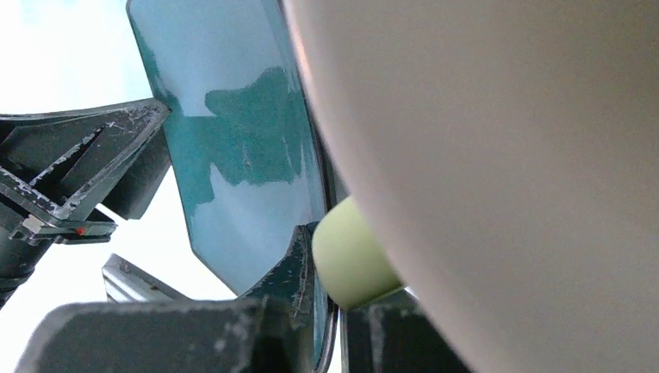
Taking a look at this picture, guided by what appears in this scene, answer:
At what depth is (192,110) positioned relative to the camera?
0.22 m

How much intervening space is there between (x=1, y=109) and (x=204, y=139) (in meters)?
0.44

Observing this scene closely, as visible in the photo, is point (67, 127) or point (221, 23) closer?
point (221, 23)

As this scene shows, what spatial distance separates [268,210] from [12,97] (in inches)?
19.63

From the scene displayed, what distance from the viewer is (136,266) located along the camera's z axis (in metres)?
0.45

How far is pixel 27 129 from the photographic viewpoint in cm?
20.6

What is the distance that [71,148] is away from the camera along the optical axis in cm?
20.7

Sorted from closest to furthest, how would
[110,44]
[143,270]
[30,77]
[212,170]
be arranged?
1. [212,170]
2. [110,44]
3. [143,270]
4. [30,77]

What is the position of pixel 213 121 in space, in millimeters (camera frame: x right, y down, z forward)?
(-67, -37, 214)

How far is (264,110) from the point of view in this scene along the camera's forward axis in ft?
0.59

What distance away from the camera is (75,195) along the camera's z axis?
0.653 feet

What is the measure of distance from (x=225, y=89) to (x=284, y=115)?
50 mm

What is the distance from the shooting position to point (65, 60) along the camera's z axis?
1.693ft

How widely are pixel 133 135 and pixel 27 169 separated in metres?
0.06

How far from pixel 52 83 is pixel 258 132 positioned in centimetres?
49.6

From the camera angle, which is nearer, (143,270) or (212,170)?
(212,170)

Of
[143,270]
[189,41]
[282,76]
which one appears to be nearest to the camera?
[282,76]

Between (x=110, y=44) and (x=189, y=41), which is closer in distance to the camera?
(x=189, y=41)

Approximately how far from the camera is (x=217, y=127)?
21.2 centimetres

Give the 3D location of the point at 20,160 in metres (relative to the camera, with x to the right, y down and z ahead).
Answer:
(-0.171, -0.014, 0.204)

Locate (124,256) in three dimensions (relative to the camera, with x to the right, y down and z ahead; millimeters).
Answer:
(-264, 90, 474)

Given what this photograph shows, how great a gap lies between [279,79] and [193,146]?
0.313 ft

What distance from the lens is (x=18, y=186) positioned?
190mm
